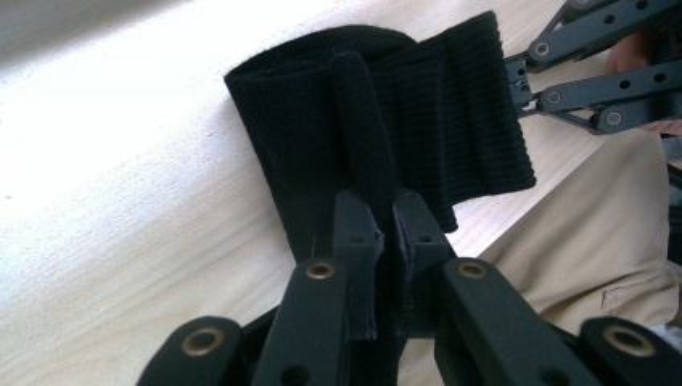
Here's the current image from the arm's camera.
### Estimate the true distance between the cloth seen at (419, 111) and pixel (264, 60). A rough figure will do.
about 7 cm

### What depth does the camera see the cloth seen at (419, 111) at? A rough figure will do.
about 12 cm

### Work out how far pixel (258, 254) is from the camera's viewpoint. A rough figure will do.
about 15 cm

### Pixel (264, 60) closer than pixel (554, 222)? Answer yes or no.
yes

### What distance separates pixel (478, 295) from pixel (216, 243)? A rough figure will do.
about 11 cm

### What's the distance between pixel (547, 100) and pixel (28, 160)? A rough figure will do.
about 19 cm

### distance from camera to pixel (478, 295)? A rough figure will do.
about 6 cm

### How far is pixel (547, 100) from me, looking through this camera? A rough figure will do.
about 14 cm

